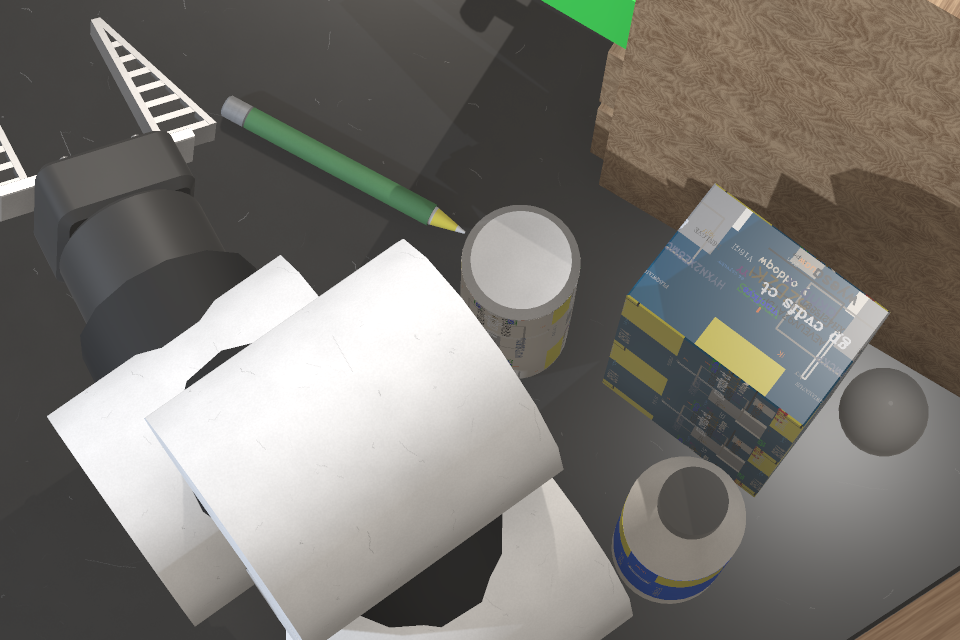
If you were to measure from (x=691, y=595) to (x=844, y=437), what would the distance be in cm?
11.3

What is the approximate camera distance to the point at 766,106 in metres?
1.082

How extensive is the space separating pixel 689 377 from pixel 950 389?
18.7 centimetres

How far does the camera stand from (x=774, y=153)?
112.8 centimetres

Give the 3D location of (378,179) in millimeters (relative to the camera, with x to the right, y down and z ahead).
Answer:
(-50, -69, 1303)

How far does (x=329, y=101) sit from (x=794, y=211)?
266 millimetres

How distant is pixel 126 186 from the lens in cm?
115.3

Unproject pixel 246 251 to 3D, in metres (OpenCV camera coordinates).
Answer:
(-0.116, -0.034, 1.306)

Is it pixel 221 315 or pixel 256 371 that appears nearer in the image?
pixel 256 371

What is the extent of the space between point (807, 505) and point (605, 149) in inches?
7.86

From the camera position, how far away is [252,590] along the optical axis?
49.89 inches

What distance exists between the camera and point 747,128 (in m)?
1.119

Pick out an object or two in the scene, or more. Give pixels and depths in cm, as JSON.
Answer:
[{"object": "box", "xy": [737, 339], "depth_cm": 111.3}, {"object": "bottle", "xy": [678, 529], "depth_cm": 113.5}]

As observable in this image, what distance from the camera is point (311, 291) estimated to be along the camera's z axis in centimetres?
108.7

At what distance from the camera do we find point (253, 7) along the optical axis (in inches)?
52.56

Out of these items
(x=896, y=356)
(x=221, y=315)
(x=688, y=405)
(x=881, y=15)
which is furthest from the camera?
(x=896, y=356)

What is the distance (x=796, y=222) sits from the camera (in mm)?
1194

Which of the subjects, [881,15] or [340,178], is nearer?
[881,15]
